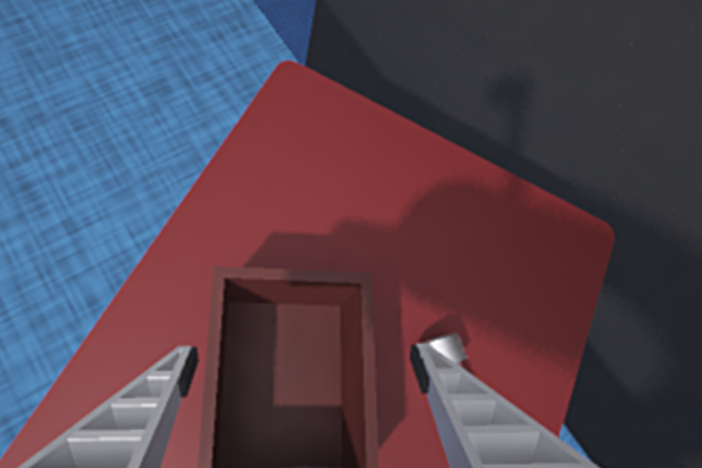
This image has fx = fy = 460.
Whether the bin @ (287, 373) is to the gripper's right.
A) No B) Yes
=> A
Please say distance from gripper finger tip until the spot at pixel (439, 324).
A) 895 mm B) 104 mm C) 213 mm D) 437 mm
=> C
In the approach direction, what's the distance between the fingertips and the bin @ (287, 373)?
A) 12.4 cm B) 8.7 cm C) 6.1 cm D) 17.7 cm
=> A
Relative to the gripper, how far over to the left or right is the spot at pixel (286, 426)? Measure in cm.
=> Left by 1.2 cm.
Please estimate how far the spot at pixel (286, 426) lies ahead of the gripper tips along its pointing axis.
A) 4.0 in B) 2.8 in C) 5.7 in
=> A
